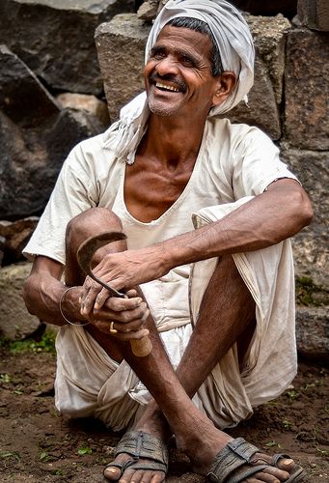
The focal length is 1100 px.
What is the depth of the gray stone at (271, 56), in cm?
473.0
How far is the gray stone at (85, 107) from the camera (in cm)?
545.3
